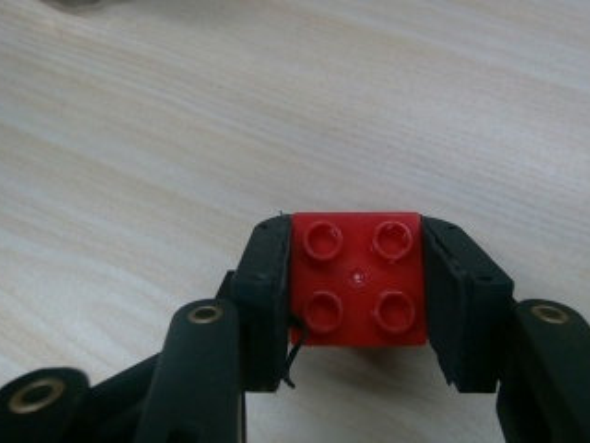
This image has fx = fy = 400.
Depth check: which is nearer the camera, the surface at (273,56) or the surface at (260,224)?
the surface at (260,224)

Find the distance between the bench at pixel (483,111) and the camera.
128 millimeters

Taking depth into account, what's the distance between the surface at (270,95) and the bench at pixel (483,111)?
72 millimeters

Calculate the distance from the surface at (146,327) to the surface at (447,274).
93 millimeters

More than 300 millimeters between the camera and the surface at (330,89)? Return a boolean.
false

For this image, is the camera closer to the surface at (146,327) or not, when compared with the surface at (447,274)? Return a boolean.
false

How far off is the surface at (270,95) from whoever took this picture?
140 millimeters

distance from the surface at (273,56) to the surface at (330,89)?
25 millimeters

